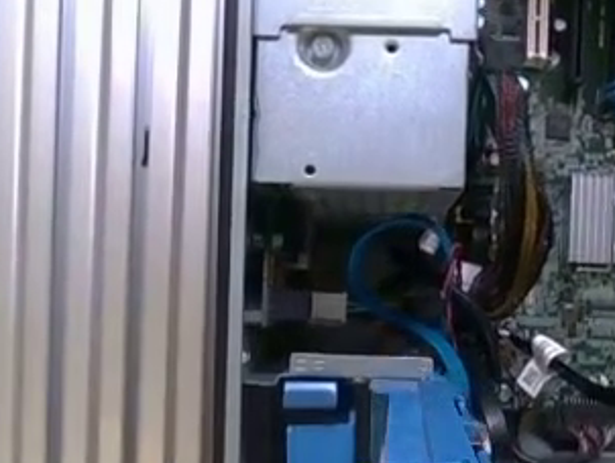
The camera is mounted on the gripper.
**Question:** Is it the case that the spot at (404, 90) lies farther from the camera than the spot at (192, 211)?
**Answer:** Nope.

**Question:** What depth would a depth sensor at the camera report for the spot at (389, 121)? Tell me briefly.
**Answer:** About 23.9 cm from the camera.

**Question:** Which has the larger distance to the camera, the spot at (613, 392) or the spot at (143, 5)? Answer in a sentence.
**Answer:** The spot at (143, 5) is the more distant one.

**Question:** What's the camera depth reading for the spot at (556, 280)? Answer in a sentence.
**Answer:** I'd say 37.2 cm.

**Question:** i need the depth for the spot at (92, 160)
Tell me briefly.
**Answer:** Around 41.7 cm.

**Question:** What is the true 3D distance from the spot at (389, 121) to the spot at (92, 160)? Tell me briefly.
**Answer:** Just about 22.1 cm.

